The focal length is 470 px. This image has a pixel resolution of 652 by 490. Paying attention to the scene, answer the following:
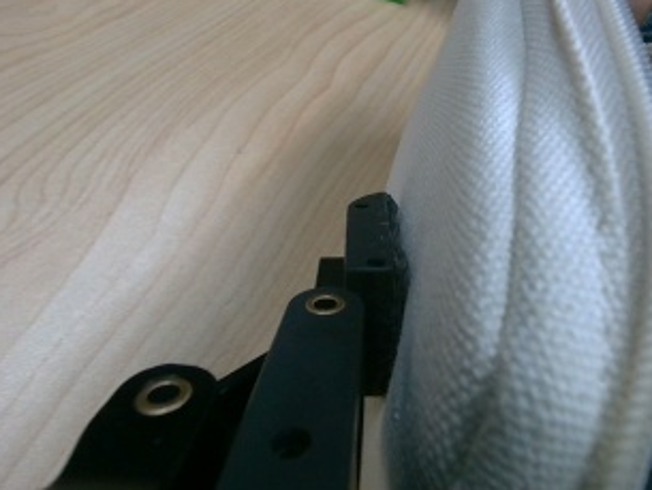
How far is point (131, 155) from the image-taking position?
7.93 inches

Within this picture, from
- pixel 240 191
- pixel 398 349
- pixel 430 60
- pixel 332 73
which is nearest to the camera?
pixel 398 349

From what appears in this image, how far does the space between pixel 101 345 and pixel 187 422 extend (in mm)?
112

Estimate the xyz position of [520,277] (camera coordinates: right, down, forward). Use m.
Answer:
(0.027, 0.005, 0.062)

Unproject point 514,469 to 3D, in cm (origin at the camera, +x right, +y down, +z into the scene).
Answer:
(2.4, 2.9, 5.7)

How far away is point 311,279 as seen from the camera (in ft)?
0.613

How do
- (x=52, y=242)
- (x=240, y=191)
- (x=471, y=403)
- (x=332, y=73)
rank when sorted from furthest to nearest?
1. (x=332, y=73)
2. (x=240, y=191)
3. (x=52, y=242)
4. (x=471, y=403)

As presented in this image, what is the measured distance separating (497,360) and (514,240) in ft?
0.057

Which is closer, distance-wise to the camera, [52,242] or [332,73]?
[52,242]

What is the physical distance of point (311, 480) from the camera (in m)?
0.049

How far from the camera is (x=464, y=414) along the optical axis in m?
0.063

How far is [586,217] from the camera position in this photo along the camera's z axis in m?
0.062

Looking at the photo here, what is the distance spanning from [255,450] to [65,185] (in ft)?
0.550

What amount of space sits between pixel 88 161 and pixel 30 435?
10.3 centimetres

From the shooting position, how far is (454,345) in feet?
0.216

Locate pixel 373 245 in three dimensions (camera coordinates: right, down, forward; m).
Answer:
(0.010, 0.000, 0.095)

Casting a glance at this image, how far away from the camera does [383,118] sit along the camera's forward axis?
0.831 feet

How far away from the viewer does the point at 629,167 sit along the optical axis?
0.062 metres

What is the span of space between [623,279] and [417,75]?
252mm

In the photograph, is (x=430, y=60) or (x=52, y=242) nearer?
(x=52, y=242)

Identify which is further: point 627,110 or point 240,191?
point 240,191

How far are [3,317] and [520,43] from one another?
0.166m

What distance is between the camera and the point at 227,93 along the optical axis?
235 mm
